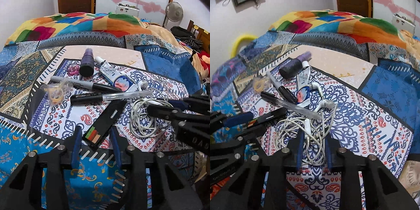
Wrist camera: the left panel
The depth at the black sticky-flag card at [104, 121] is 0.127 m.
The depth at the white tube at [114, 76] is 0.166 m.
The depth at the black marker at [86, 85] is 0.152 m.
The depth at the dark purple bottle at [87, 64] is 0.152 m.
The depth at the point at [83, 71] is 0.157 m.
The depth at the point at [86, 159] is 0.106 m.
Looking through the camera, the point at [16, 129] is about 0.108 m away.
Of the point at [123, 181] and the point at [101, 51], the shallower in depth is the point at [123, 181].
